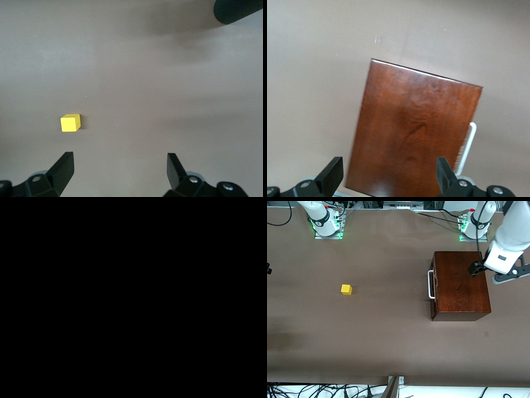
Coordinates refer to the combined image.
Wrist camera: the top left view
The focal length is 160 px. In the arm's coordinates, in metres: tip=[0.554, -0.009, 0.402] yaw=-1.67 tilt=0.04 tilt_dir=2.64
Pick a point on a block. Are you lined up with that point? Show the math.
Block: at (70, 123)
Spot straight below the gripper: (130, 98)
Error right in the image ≈ -0.199 m
Error up in the image ≈ -0.075 m
Image right, in the arm's axes = (cos(yaw), sin(yaw)) = (cos(-1.67), sin(-1.67)) = (-0.099, -0.995)
Image up, in the arm's axes = (-sin(yaw), cos(yaw)) = (0.995, -0.099)
Move = error right * image right + error up * image up = -0.199 * (-0.099, -0.995) + (-0.075) * (0.995, -0.099) = (-0.055, 0.205) m
Target = tip + move = (0.554, -0.009) + (-0.055, 0.205) = (0.499, 0.196) m
Length of the move = sqrt((-0.055)^2 + 0.205^2) = 0.212 m
Lined up (within 0.02 m)? 0.212 >= 0.02, so no
